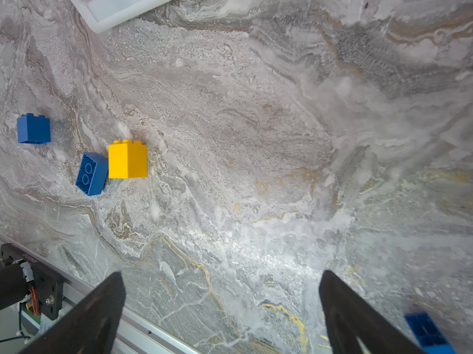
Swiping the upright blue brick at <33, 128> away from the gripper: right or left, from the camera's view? Left
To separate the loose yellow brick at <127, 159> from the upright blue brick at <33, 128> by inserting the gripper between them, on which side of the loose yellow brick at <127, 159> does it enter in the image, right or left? Left
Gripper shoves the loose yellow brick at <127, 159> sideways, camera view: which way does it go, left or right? Left
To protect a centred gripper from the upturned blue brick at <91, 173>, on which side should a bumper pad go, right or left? Left
